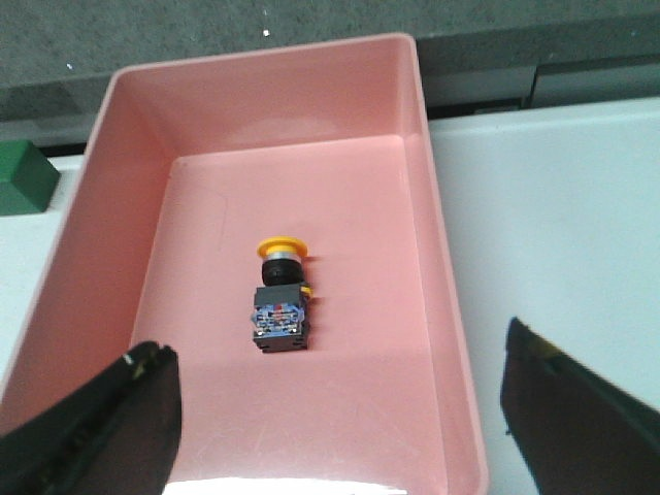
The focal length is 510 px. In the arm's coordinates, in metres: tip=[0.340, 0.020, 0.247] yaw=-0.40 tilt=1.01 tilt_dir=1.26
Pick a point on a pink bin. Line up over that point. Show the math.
Pink bin: at (219, 154)
Where the gripper would land: below the image
Error right in the image ≈ -0.137 m
Error up in the image ≈ 0.303 m
Image right, in the arm's axes = (cos(yaw), sin(yaw)) = (cos(-0.40), sin(-0.40)) = (0.921, -0.389)
Image up, in the arm's axes = (-sin(yaw), cos(yaw)) = (0.389, 0.921)
Move = error right * image right + error up * image up = -0.137 * (0.921, -0.389) + 0.303 * (0.389, 0.921) = (-0.008, 0.332) m
Target = tip + move = (0.340, 0.020) + (-0.008, 0.332) = (0.332, 0.352) m
Distance to move = sqrt((-0.008)^2 + 0.332^2) = 0.332 m
Lined up already (within 0.02 m)? 0.332 >= 0.02, so no
